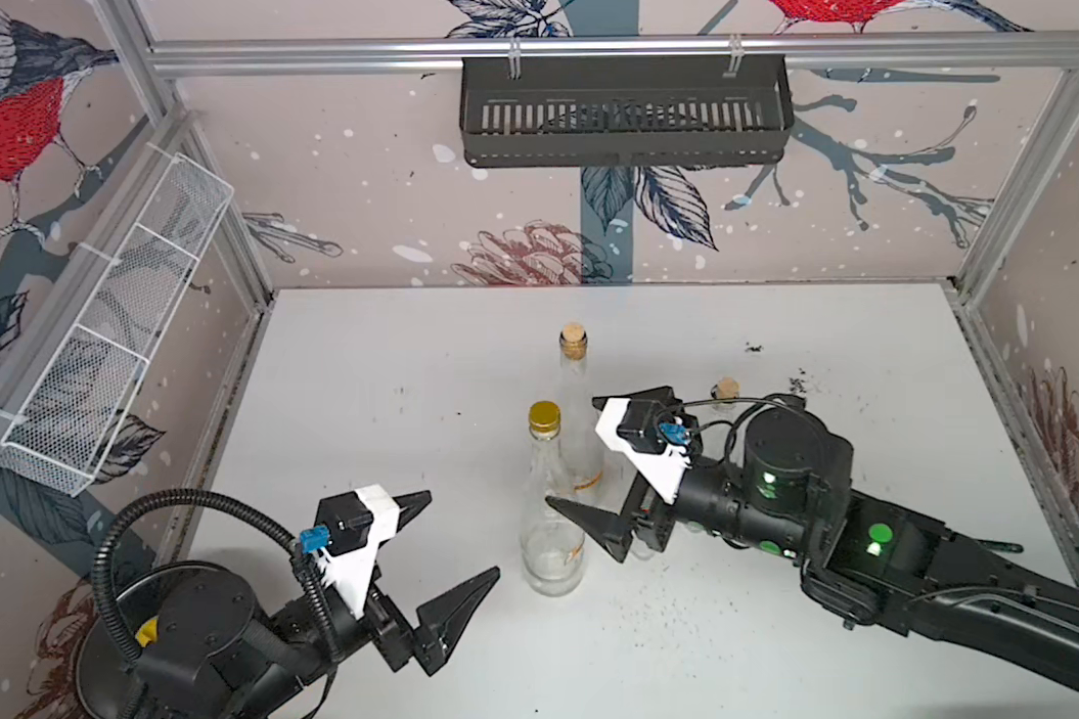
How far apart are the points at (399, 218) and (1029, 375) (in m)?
0.99
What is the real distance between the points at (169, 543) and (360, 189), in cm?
56.3
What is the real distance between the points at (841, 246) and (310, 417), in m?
0.88
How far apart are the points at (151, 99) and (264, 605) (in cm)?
78.1
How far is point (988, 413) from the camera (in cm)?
108.0
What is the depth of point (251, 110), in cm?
102.4
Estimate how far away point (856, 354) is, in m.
1.15
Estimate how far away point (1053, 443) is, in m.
1.06
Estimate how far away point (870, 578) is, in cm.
50.3
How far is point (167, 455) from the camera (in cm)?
102.2
